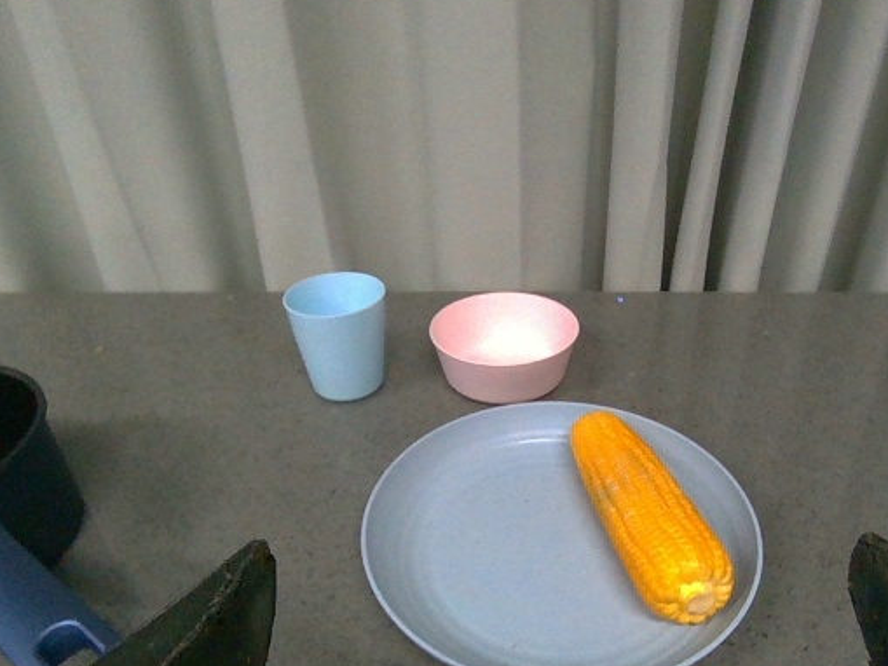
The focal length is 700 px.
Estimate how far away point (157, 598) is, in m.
0.387
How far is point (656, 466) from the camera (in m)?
0.406
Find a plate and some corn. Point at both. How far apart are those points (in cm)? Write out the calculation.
Plate: at (492, 565), depth ≈ 39.8 cm
Corn: at (679, 565), depth ≈ 34.3 cm
Offset across the image ≈ 9.4 cm
Depth offset = 39.8 - 34.3 = 5.5 cm
Straight-line distance = √(offset across the image² + depth offset²) = √(9.4² + 5.5²) = 10.9 cm
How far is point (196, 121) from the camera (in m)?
0.658
